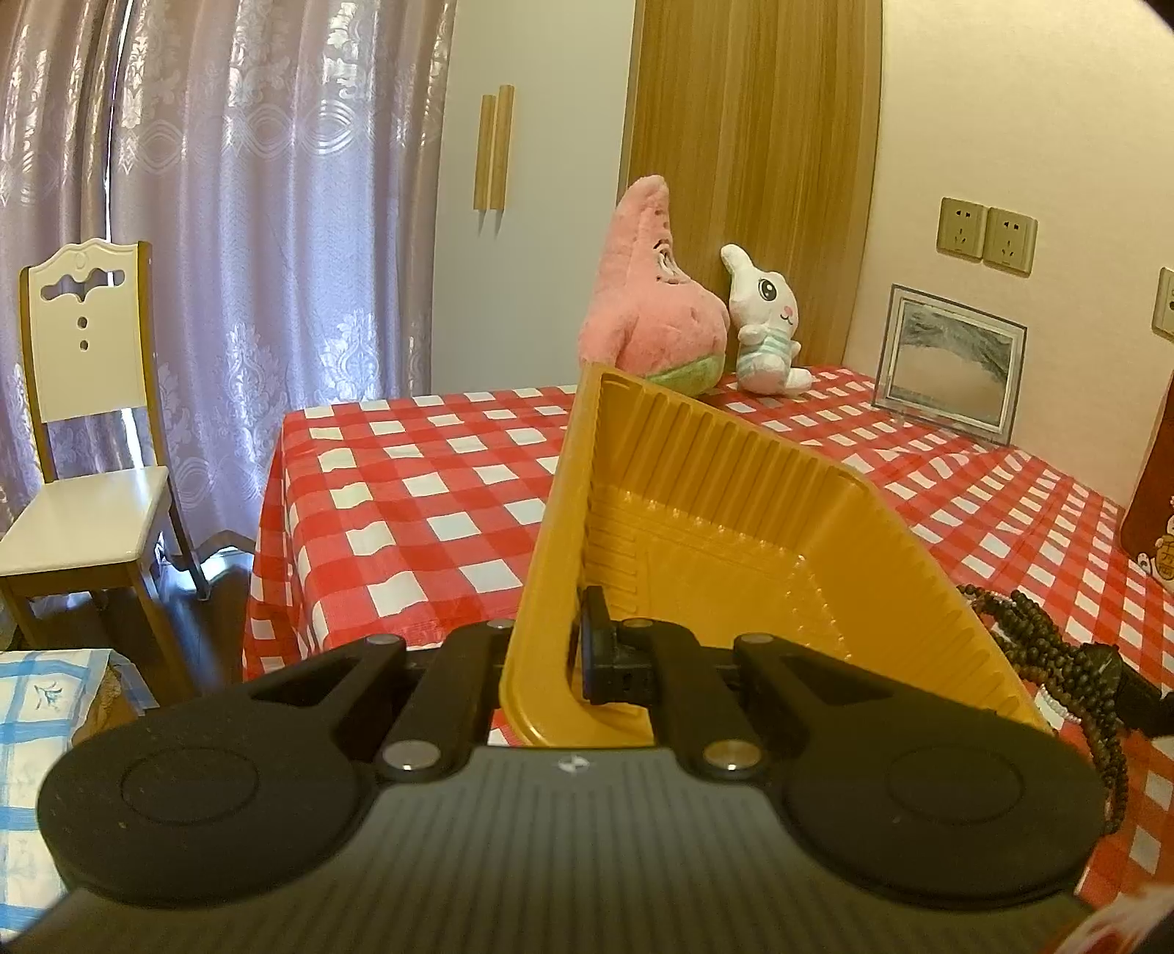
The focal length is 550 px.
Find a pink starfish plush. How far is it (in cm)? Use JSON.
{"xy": [650, 323], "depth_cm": 49.3}
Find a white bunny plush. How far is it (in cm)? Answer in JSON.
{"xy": [764, 310], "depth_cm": 60.2}
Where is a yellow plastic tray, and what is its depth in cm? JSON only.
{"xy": [698, 518], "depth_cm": 33.2}
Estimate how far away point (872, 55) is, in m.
0.611
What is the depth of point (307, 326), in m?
1.191
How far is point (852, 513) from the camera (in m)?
0.309
